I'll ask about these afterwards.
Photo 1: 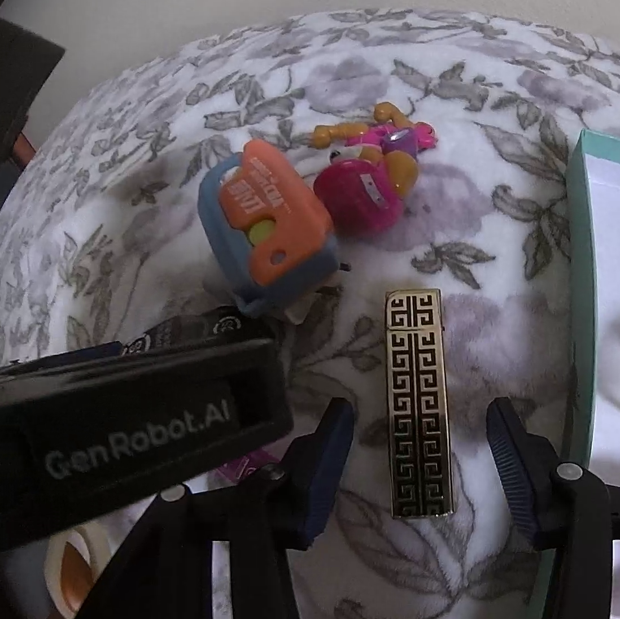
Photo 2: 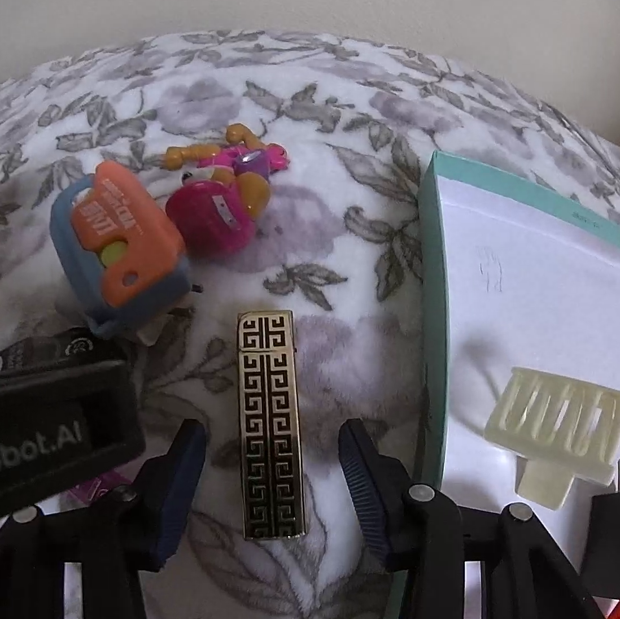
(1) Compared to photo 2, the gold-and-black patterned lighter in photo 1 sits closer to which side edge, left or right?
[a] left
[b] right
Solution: b
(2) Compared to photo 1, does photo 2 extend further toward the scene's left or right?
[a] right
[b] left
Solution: a
